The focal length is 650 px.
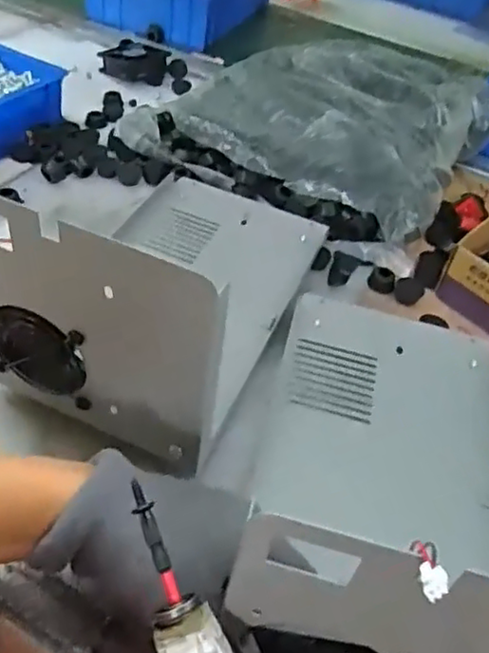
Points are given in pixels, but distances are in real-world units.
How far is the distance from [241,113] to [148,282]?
0.45 meters

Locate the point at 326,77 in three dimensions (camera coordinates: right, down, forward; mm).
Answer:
(97, -297, 752)

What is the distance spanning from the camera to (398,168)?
600 mm

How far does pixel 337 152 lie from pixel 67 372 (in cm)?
34.7

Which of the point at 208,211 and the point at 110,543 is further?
the point at 208,211

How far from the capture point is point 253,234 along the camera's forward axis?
572mm

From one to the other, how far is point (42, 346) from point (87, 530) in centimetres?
12.9

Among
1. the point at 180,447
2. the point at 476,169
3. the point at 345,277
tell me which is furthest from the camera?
the point at 476,169

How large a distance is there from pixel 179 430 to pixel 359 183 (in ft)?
0.99

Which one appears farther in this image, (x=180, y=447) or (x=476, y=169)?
(x=476, y=169)

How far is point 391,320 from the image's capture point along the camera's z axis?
0.51 m

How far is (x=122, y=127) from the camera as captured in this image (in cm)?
64.8

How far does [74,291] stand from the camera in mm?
340

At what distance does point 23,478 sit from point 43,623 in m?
0.10

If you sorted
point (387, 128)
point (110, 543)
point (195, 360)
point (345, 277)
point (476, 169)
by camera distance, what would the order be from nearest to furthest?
point (110, 543) → point (195, 360) → point (345, 277) → point (387, 128) → point (476, 169)

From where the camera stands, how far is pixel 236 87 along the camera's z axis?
29.23 inches

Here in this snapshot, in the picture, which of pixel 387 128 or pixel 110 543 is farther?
pixel 387 128

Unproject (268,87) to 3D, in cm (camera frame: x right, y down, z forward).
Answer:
(2.7, -27.7, 73.2)

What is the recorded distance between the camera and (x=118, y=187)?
0.64 metres

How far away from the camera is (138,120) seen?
25.56 inches

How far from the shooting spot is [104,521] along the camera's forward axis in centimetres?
29.5

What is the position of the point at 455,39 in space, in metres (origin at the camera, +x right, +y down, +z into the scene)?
(0.370, -0.503, 1.099)
